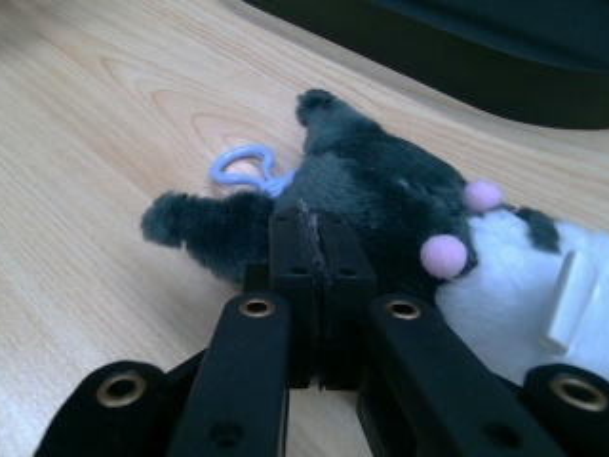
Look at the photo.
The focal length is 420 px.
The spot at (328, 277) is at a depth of 3.1 in.
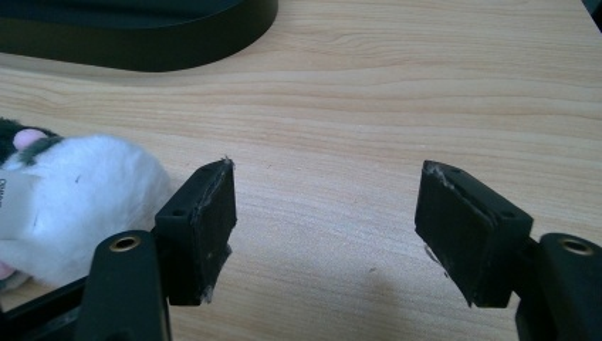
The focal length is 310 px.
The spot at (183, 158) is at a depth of 6.2 in.
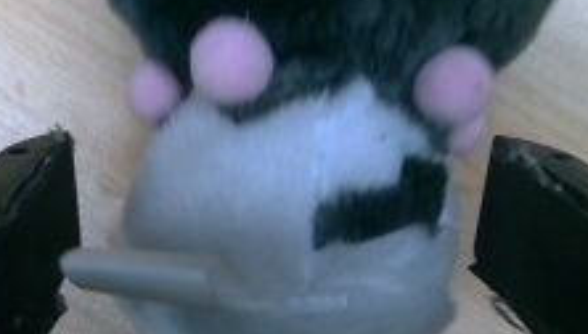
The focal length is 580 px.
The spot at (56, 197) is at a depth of 3.3 in.
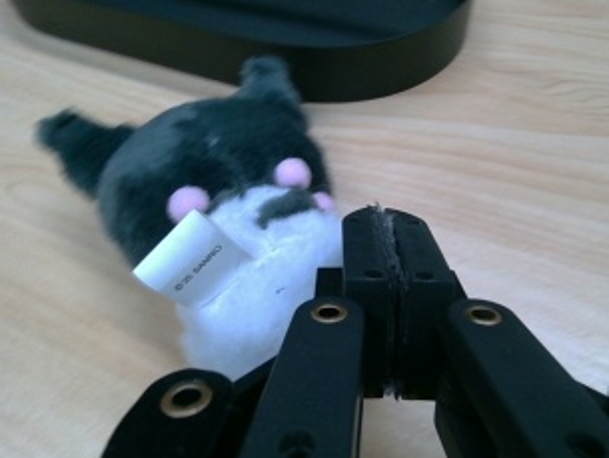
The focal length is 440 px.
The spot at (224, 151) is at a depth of 5.1 in.
